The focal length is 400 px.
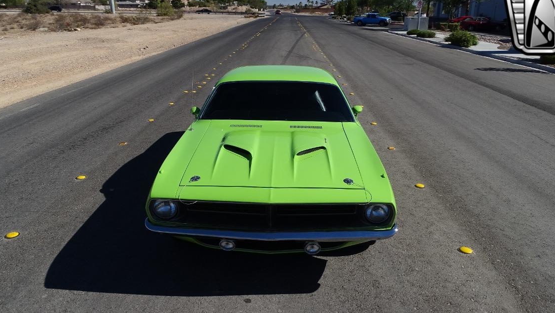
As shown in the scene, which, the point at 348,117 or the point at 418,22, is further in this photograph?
the point at 418,22

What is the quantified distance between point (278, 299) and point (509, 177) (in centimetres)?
412

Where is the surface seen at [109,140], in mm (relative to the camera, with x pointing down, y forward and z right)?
(-286, 7056, -2958)

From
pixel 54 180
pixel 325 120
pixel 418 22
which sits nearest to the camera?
pixel 325 120

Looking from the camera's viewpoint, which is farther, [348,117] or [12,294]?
[348,117]

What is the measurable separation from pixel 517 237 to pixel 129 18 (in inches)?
2078

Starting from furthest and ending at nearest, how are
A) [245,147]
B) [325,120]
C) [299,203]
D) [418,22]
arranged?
1. [418,22]
2. [325,120]
3. [245,147]
4. [299,203]

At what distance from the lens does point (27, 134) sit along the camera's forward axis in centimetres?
740

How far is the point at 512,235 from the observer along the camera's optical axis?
4.18 m

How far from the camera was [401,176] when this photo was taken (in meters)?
5.58

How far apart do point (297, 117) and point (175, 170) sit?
154 cm

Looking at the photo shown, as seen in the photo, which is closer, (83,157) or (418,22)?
(83,157)

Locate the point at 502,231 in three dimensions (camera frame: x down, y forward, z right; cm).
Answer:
(79, 426, 238)

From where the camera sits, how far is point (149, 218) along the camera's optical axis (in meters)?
3.28

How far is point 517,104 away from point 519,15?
40.0ft

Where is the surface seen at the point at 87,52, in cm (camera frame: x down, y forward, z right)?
(-529, 2029, -967)

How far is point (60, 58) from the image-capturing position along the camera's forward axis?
17974 millimetres

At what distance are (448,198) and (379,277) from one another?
1.99 meters

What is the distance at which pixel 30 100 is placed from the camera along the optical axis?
1019cm

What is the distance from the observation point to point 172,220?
3228mm

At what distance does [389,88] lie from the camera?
11669mm

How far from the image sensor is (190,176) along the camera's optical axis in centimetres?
337

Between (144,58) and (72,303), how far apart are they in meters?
17.5
